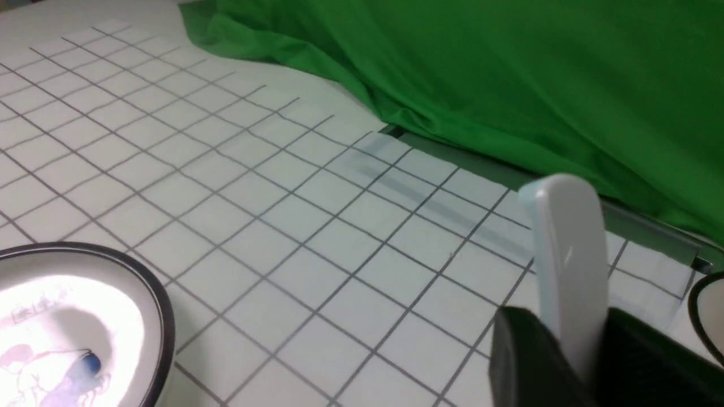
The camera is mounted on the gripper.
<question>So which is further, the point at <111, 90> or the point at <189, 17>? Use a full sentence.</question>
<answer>Comparing the point at <111, 90> with the point at <189, 17>, the object at greater depth is the point at <189, 17>.</answer>
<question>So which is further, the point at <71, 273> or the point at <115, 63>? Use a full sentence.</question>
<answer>Comparing the point at <71, 273> with the point at <115, 63>, the object at greater depth is the point at <115, 63>.</answer>
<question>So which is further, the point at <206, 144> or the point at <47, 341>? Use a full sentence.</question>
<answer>Comparing the point at <206, 144> with the point at <47, 341>, the object at greater depth is the point at <206, 144>.</answer>
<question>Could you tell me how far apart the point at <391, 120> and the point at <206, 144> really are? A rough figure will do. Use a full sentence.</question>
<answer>The distance from the point at <391, 120> to the point at <206, 144> is 17 cm.</answer>
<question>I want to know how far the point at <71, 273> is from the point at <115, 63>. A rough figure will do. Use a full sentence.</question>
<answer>The segment joining the point at <71, 273> and the point at <115, 63> has a length of 32 cm.</answer>
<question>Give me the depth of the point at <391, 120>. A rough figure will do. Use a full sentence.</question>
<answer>The point at <391, 120> appears at a camera distance of 49 cm.</answer>
